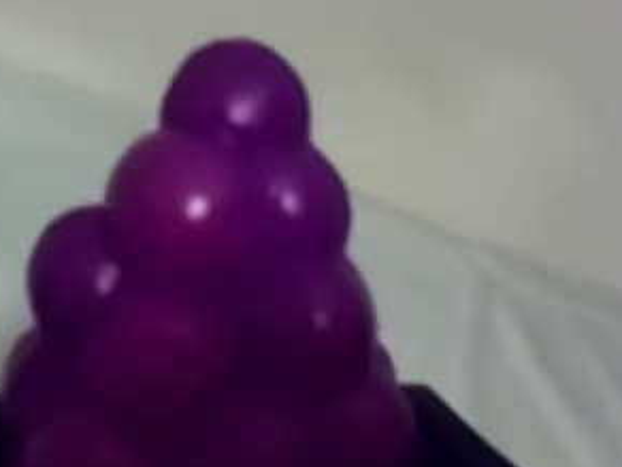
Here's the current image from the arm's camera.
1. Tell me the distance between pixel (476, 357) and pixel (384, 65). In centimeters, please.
~20.0 cm.
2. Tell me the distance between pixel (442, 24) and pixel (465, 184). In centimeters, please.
~13.1 cm.
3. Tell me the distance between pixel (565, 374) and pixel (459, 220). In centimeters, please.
~13.2 cm.
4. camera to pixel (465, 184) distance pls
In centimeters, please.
~52.3 cm.
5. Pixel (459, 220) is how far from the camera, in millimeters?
~553 mm.
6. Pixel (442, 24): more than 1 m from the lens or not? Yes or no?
No.
